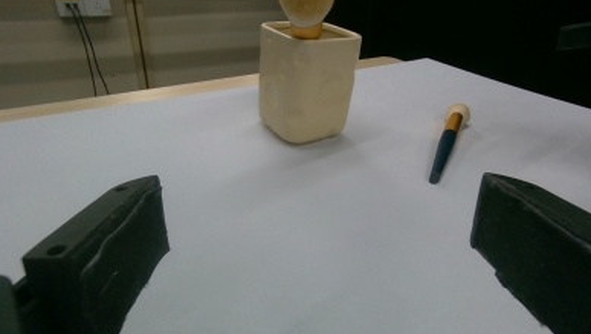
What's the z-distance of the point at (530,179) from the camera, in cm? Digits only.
33.8

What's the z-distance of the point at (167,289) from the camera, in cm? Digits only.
19.4

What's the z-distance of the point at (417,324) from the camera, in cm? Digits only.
19.1

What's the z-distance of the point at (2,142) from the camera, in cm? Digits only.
30.7

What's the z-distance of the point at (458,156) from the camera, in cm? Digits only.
36.4

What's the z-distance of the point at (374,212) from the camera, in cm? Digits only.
27.2

